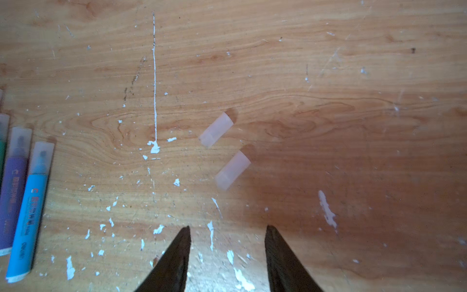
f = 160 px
What left-right shift would put the TCP in line with the pen cap at (x=41, y=160)? Report lengths in cm. left 21
Robot self-check: advance 5.5 centimetres in gripper direction; still short of the pen cap at (x=41, y=160)? Answer yes or no. Yes
From the tips of the fingers, how far is it to the blue pen at (x=38, y=185)? Report lengths in cm. Number only. 23
